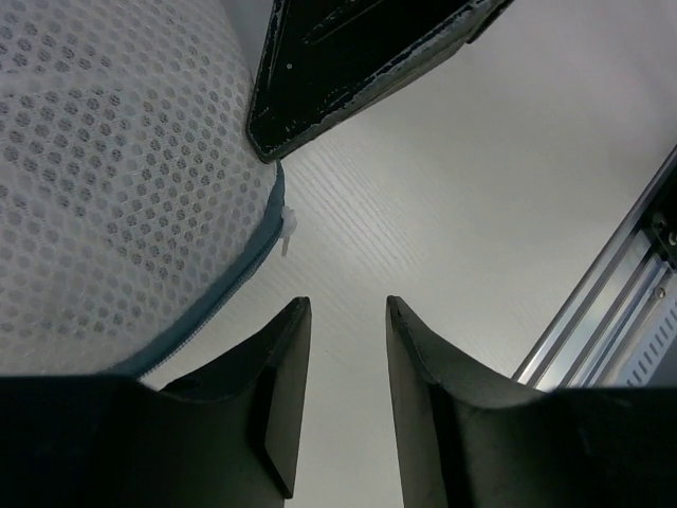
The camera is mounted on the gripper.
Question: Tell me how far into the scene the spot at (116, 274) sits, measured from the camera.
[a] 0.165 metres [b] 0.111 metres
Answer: b

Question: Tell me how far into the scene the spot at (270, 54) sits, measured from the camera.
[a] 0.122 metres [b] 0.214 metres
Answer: a

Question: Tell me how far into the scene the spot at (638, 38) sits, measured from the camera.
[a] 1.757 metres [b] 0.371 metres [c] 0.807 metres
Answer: b

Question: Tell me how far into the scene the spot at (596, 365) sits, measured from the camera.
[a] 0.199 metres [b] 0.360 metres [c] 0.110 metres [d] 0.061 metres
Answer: b

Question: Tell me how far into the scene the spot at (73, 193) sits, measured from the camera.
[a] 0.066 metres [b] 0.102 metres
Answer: b

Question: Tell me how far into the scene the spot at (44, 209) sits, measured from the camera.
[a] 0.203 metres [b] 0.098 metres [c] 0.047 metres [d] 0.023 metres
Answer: b

